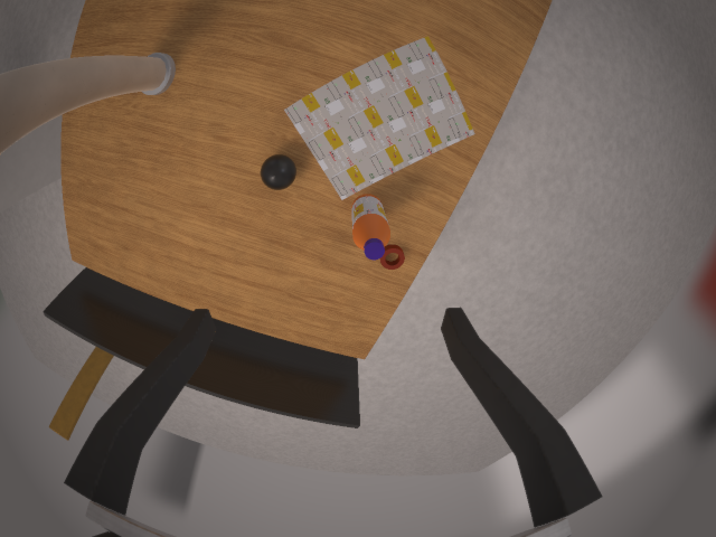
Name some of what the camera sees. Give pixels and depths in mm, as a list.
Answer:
- ball (278, 171): 453 mm
- bottle (369, 226): 435 mm

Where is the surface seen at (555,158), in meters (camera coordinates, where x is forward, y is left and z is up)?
(1.345, -1.190, 0.664)

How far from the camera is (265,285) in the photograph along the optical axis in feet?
2.162

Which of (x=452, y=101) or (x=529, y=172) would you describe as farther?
(x=529, y=172)

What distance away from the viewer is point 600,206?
4.936 feet

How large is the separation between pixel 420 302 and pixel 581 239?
132.7 centimetres

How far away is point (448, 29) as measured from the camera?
0.370 meters

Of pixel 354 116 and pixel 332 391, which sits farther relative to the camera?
pixel 332 391

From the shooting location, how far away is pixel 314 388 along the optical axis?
75.5 cm

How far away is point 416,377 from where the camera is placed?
93.05 inches

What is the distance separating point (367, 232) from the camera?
1.416 ft

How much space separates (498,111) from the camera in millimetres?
454

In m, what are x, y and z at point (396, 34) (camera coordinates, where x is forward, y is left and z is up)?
(0.380, -0.068, 0.411)

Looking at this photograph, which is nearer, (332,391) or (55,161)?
(332,391)

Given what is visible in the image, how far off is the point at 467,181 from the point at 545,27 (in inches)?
57.07

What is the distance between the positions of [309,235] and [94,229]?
62.7 centimetres

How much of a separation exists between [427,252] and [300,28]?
0.527m

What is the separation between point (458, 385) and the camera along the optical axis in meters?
2.487
